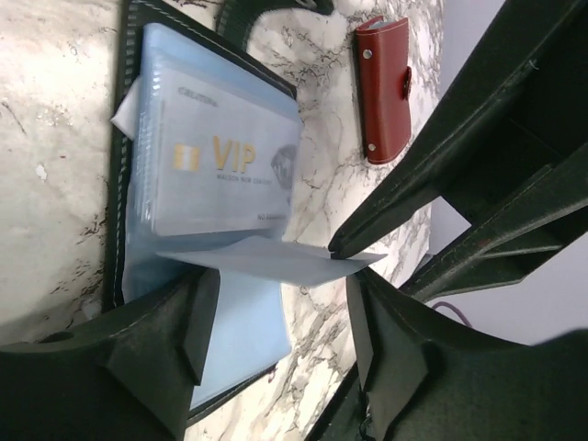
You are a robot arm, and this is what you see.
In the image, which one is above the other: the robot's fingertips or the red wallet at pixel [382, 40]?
The red wallet at pixel [382, 40] appears above the robot's fingertips in the image.
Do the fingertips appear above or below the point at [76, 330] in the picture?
The fingertips appear above the point at [76, 330] in the picture.
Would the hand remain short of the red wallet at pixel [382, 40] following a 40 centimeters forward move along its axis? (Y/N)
N
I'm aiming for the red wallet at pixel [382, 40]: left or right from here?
I'm going with right.
